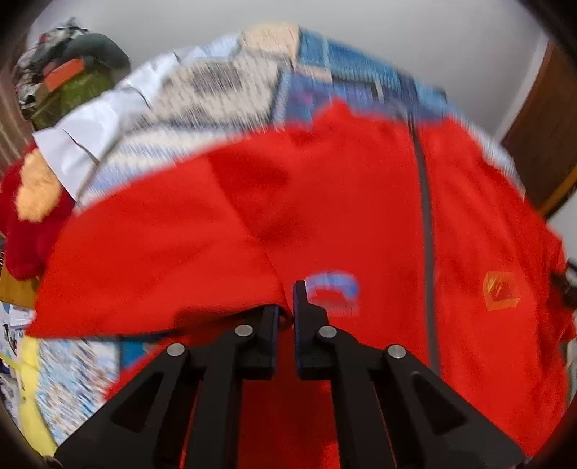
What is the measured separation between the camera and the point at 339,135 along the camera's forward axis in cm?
21.8

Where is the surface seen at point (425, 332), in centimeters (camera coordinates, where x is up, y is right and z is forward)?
(-8.6, 11.7, 15.0)

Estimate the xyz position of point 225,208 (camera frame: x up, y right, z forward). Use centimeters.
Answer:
(1.9, -5.0, 16.9)

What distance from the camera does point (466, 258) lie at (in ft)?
0.557

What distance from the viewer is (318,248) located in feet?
0.619

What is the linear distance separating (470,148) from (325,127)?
0.193 metres

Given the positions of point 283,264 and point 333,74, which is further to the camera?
point 333,74

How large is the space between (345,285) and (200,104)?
1.041ft

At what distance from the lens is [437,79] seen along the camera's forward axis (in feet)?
3.167

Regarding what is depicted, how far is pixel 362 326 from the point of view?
0.164m

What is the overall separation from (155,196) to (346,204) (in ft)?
0.549

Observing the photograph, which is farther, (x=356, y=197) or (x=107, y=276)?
(x=356, y=197)

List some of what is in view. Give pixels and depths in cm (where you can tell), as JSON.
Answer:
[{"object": "bright red zip-front jacket", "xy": [346, 201], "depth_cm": 19.7}, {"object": "sleeve", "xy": [155, 259], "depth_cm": 13.8}, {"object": "white cloth", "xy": [97, 122]}]

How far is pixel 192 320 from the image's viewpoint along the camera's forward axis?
112mm

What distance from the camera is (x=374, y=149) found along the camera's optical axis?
0.686 feet

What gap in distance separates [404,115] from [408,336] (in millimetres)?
310

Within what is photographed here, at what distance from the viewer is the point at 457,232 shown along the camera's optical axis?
0.179 meters

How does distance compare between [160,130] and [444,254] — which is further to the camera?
[160,130]
